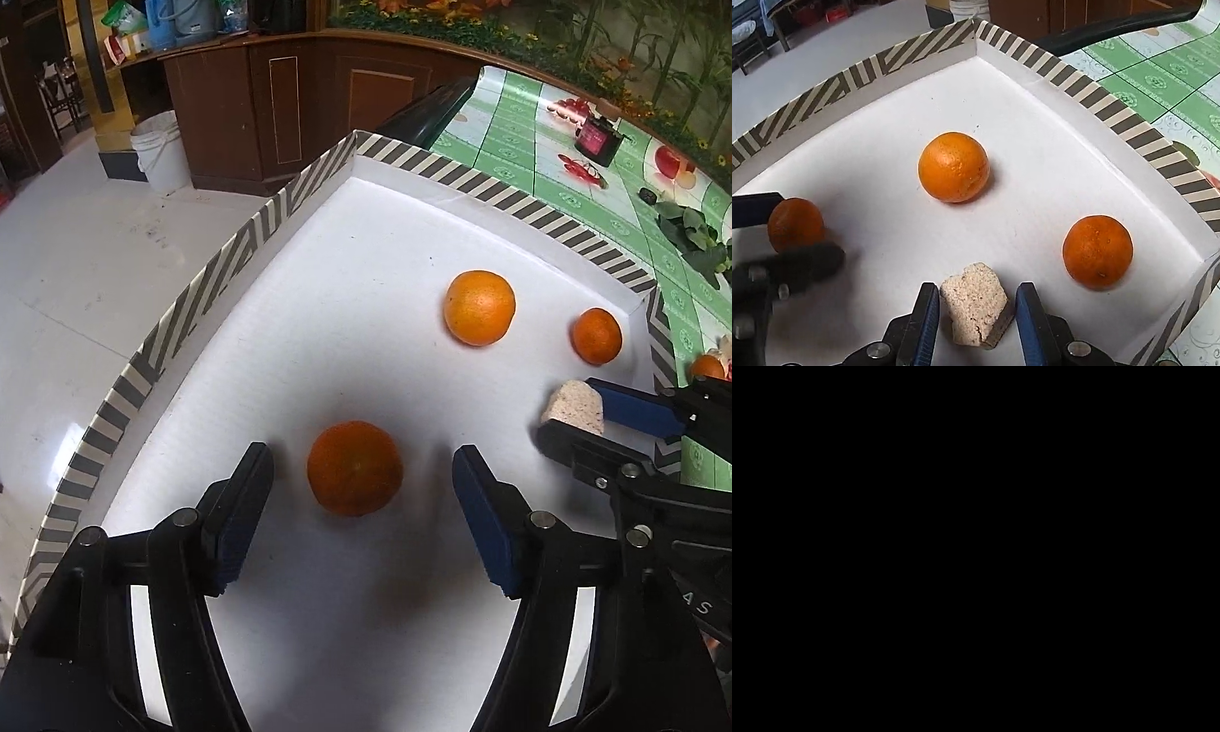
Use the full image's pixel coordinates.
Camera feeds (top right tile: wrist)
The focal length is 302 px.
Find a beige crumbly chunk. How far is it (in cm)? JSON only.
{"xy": [976, 316], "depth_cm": 10.8}
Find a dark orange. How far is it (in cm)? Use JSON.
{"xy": [796, 224], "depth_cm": 12.9}
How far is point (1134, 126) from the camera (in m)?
0.132
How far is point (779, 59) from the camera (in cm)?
245.6
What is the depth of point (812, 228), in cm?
13.5
